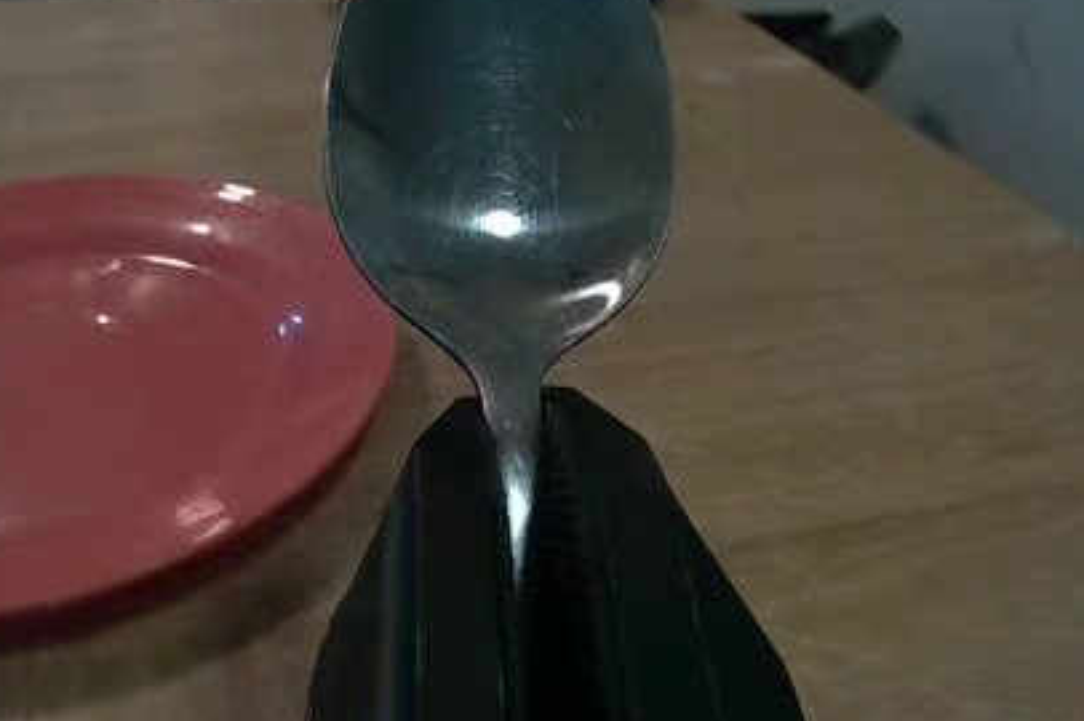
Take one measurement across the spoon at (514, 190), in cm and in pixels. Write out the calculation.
Actual span: about 4.0 cm
Opposite edges: (327, 190), (671, 190)
Span in pixels = 671 - 327 = 344 px
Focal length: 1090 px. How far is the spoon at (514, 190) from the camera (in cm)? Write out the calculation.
Distance from the camera = focal length * actual span / span in pixels = 1090 * 4.0 / 344 = 12.7 cm
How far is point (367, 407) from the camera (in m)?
0.281
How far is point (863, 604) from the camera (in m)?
0.246
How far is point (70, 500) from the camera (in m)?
0.272
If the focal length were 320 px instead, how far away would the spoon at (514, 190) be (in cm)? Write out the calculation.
Distance from the camera = focal length * actual span / span in pixels = 320 * 4.0 / 344 = 3.7 cm
